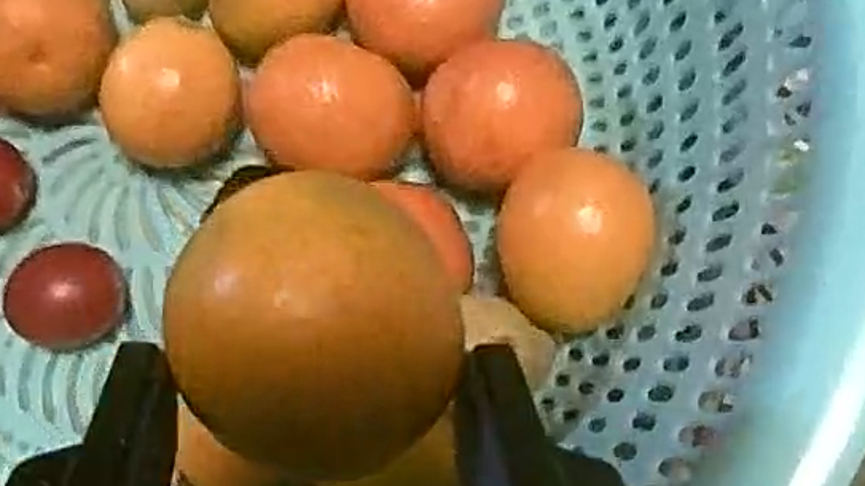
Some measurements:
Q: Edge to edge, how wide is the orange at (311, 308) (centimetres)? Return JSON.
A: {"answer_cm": 3.6}
